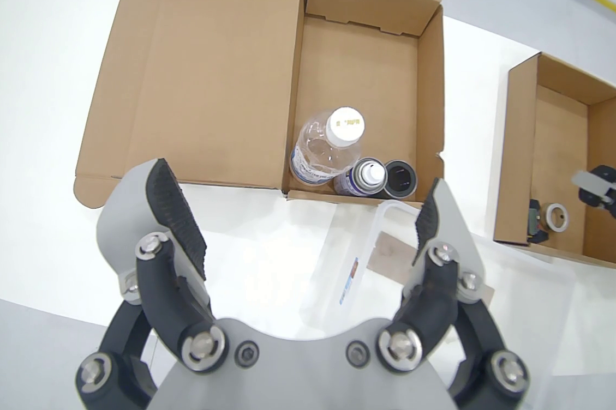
open gripper how much for the white cap near (343, 128)?
A) 3 centimeters
B) 2 centimeters
A)
Need to know the nearer one: the white cap near (343, 128) or the spray can near (365, 179).
A) the white cap
B) the spray can
A)
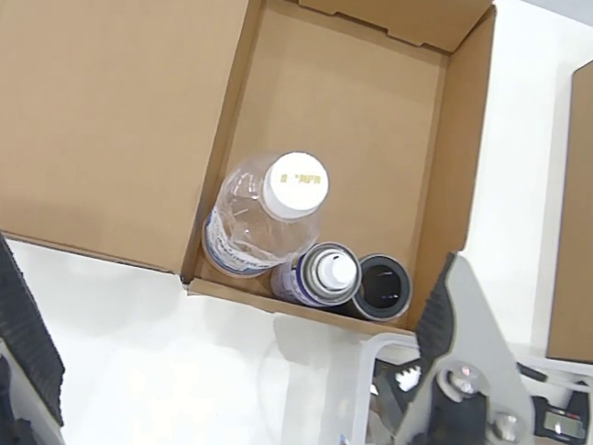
Need to know the nearer one: the white cap near (294, 181) or the box near (115, 36).
A) the white cap
B) the box
A)
